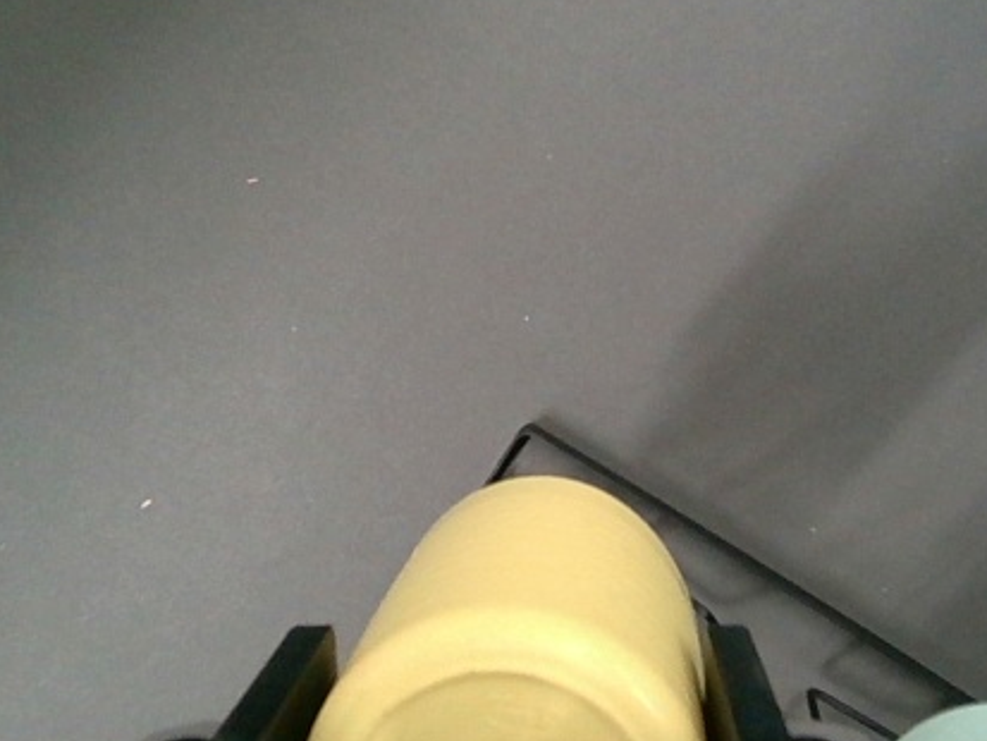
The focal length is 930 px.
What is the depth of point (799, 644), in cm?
35.0
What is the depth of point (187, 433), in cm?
34.8
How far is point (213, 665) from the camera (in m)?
0.359
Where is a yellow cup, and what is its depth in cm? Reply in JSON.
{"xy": [507, 723], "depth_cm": 12.4}
